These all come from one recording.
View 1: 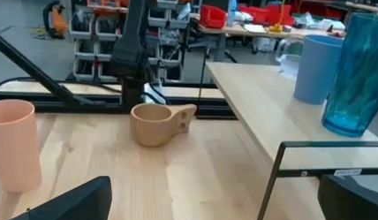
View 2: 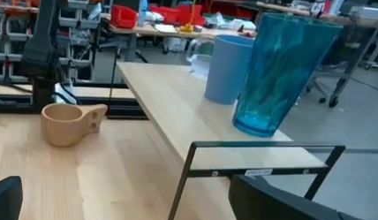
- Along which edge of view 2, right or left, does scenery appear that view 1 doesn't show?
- Right
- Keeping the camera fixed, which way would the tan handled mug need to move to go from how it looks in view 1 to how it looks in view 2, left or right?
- Left
